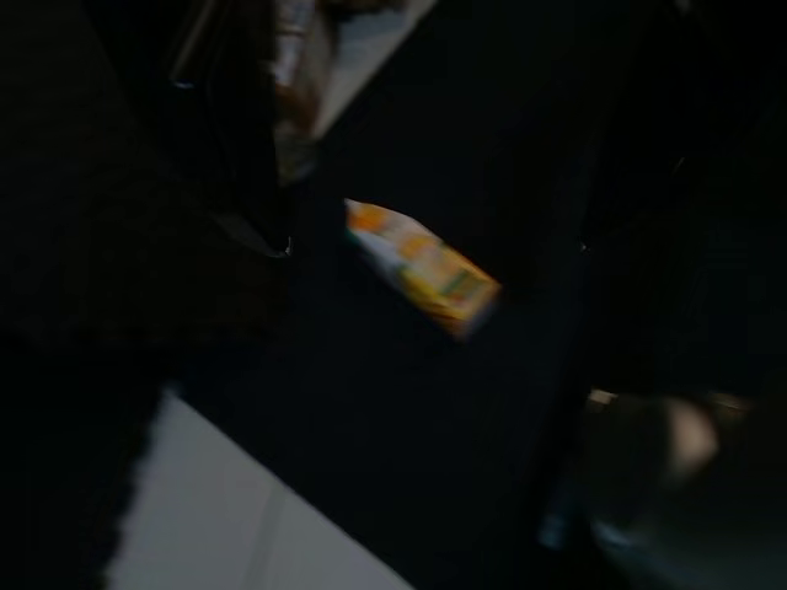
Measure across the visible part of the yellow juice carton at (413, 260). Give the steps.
Actual span ~ 8.0 cm
Edges: (394, 286), (433, 235)
Apparent span = sqrt((433 - 394)**2 + (286 - 235)**2) = 64 px
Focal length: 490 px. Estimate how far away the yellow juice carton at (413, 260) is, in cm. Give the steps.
Depth = focal length * actual span / apparent span = 490 * 8.0 / 64 = 61.2 cm
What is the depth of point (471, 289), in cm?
57.7
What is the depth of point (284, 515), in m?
0.575
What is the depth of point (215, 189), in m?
0.082
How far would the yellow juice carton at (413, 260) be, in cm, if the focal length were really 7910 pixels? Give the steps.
Depth = focal length * actual span / apparent span = 7910 * 8.0 / 64 = 988.8 cm
